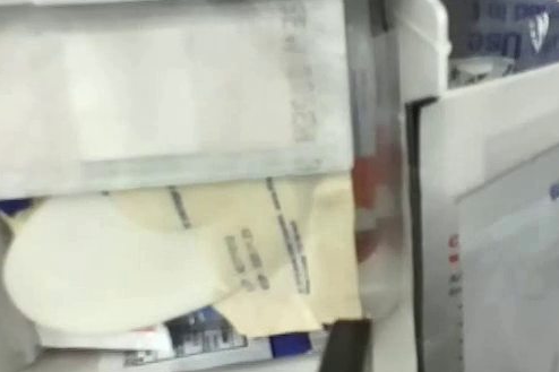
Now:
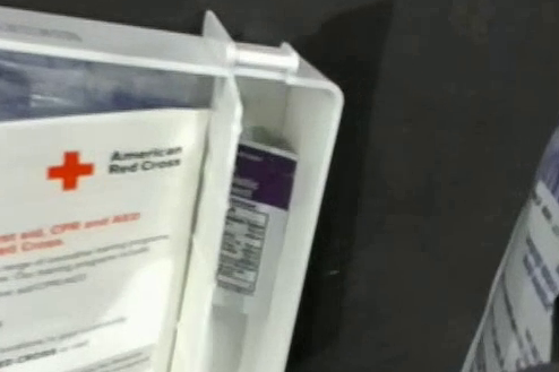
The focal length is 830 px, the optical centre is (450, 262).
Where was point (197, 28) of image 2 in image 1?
out of view
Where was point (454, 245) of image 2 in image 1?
out of view
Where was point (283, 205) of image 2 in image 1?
out of view
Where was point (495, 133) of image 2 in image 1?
out of view
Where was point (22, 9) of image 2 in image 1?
out of view
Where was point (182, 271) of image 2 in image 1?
out of view
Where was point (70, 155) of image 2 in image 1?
out of view
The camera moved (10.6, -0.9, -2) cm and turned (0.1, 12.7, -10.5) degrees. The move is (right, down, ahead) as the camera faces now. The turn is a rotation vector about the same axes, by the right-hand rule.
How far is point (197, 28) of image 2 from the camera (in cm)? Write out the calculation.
Same point in image 1: out of view, so can't triangulate
Estimated depth: about 25.3 cm
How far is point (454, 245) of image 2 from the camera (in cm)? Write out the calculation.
Same point in image 1: out of view, so can't triangulate
Estimated depth: about 33.0 cm
